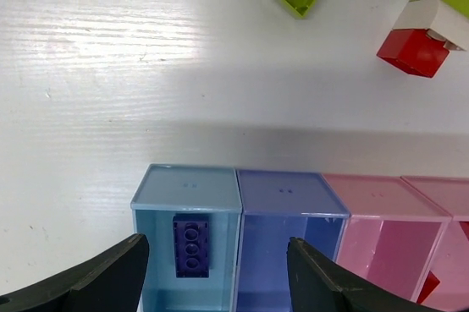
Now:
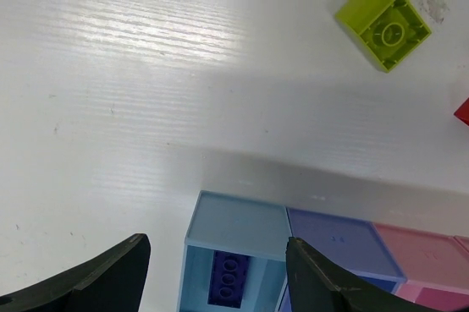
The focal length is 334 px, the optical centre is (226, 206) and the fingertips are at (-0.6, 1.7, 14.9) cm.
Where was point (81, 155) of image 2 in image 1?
[26, 144]
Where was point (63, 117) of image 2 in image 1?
[0, 108]
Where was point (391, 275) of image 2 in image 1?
[336, 212]
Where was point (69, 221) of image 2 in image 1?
[27, 214]
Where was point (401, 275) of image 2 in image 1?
[346, 211]
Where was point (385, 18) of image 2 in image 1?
out of view
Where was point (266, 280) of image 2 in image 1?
[229, 245]
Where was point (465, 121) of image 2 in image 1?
[387, 59]
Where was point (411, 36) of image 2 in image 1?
out of view
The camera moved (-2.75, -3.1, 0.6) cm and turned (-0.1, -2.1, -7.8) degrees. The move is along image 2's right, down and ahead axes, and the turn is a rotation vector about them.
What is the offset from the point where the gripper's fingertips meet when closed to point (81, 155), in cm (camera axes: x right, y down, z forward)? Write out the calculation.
Match in image 1: (26, 144)
Lens distortion: small
Without the rotation = (26, 144) rotated by (0.1, 2.1, 7.8) degrees = (52, 119)
Disparity in y = 119 - 155 = -36 px
Pixels from centre = 119 - 206 = -87 px
Depth = (focal length * move down - pixels from centre * move ahead) / disparity = (334 * (-3.1) - (-87) * 0.6) / (-36) = (-1035.4 - (-52.2)) / (-36) = -983.2 / (-36) = 27.3 cm
Right of the camera = (x - centre x) * depth / focal length = (81 - 226) * 27.3 / 334 = -11.9 cm
Down from the camera = (y - centre y) * depth / focal length = (155 - 206) * 27.3 / 334 = -4.2 cm
Offset = (right, down, depth) - fingertips = (-11.9, -4.2, 27.3) - (-0.6, 1.7, 14.9) = (-11.3, -5.9, 12.4) cm
Between the fingers? no
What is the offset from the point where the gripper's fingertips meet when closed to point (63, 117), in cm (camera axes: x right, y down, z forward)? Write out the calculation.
Match in image 1: (0, 108)
Lens distortion: small
Without the rotation = (0, 108) rotated by (0.1, 2.1, 7.8) degrees = (32, 81)
Disparity in y = 81 - 117 = -36 px
Pixels from centre = 81 - 206 = -125 px
Depth = (focal length * move down - pixels from centre * move ahead) / disparity = (334 * (-3.1) - (-125) * 0.6) / (-36) = (-1035.4 - (-75)) / (-36) = -960.4 / (-36) = 26.7 cm
Right of the camera: about -13.3 cm
Down from the camera: about -7.2 cm
Offset = (right, down, depth) - fingertips = (-13.3, -7.2, 26.7) - (-0.6, 1.7, 14.9) = (-12.7, -8.9, 11.8) cm
Between the fingers? no
